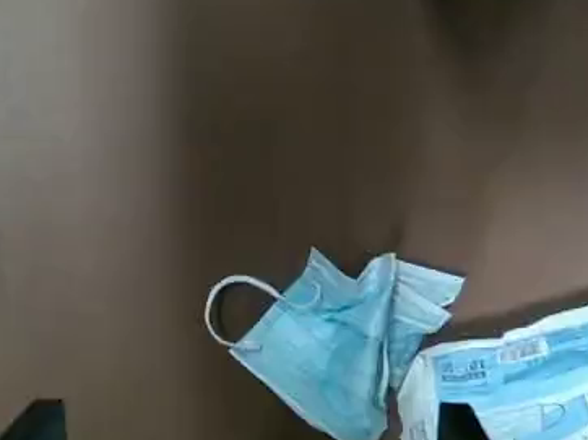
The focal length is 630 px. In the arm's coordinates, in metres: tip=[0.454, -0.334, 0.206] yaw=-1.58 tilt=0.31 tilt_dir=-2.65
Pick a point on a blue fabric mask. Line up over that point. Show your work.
Blue fabric mask: pixel (335, 340)
Where the gripper would land: (221, 156)
Gap right in the picture ~ 0.059 m
Gap up in the picture ~ -0.103 m
Picture right, in the arm's axes = (cos(yaw), sin(yaw)) = (cos(-1.58), sin(-1.58)) = (-0.009, -1.000)
Picture up, in the arm's axes = (-sin(yaw), cos(yaw)) = (1.000, -0.009)
Move = gap right * picture right + gap up * picture up = 0.059 * (-0.009, -1.000) + (-0.103) * (1.000, -0.009) = (-0.104, -0.058) m
New position = tip + move = (0.454, -0.334) + (-0.104, -0.058) = (0.350, -0.392) m
Distance to move = sqrt((-0.104)**2 + (-0.058)**2) = 0.119 m
Lined up before moving (within 0.02 m)? 0.119 >= 0.02, so no
